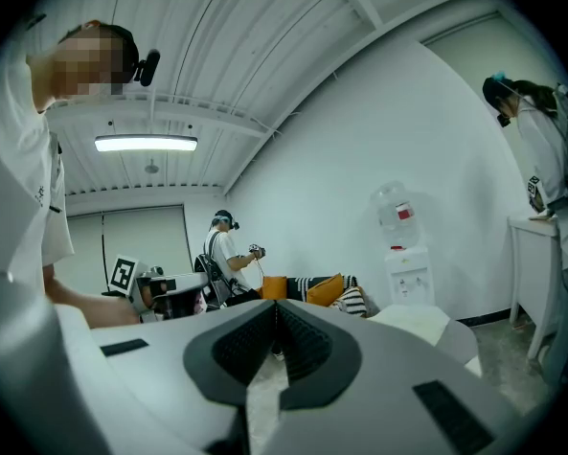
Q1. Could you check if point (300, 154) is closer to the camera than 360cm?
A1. Yes

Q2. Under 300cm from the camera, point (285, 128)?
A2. Yes

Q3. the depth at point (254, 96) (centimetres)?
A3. 145cm

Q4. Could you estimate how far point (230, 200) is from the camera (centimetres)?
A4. 355cm

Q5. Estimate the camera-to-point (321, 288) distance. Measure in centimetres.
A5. 113cm

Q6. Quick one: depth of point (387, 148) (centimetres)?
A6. 104cm

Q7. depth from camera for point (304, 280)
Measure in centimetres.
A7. 188cm

